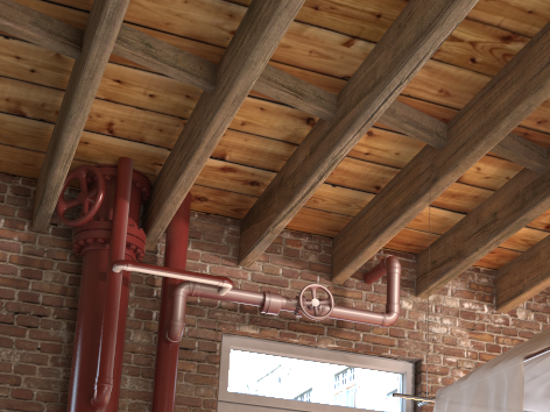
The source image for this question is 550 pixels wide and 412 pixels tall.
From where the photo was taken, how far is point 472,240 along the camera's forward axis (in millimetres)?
5881

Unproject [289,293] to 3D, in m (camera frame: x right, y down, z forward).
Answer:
(0.09, 0.52, 6.16)

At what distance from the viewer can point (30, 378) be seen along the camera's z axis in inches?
215

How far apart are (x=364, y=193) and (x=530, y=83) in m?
1.59

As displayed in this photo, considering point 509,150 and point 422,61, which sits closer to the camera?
point 422,61

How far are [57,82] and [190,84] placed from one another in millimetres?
669

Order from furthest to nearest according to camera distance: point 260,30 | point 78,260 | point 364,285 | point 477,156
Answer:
1. point 364,285
2. point 78,260
3. point 477,156
4. point 260,30

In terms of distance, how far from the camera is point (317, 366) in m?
6.14

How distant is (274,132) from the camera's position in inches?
209

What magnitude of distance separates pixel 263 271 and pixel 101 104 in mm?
1520

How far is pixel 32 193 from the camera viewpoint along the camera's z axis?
19.2 ft

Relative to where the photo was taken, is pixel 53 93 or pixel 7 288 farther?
pixel 7 288

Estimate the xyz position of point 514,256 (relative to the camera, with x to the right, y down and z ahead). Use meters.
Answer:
(1.53, 0.31, 6.51)

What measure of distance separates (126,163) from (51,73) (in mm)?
775

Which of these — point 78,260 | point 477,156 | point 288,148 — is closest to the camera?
point 477,156

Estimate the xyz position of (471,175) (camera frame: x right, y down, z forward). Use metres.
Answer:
(1.06, -0.17, 5.59)

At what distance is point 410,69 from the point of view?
4.28 metres

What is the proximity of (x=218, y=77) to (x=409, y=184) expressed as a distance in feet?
4.11

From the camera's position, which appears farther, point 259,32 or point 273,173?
point 273,173

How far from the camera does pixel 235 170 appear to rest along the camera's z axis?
5.67m

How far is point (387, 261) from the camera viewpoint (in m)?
6.06

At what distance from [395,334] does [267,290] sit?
33.9 inches

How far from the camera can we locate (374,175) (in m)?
5.64
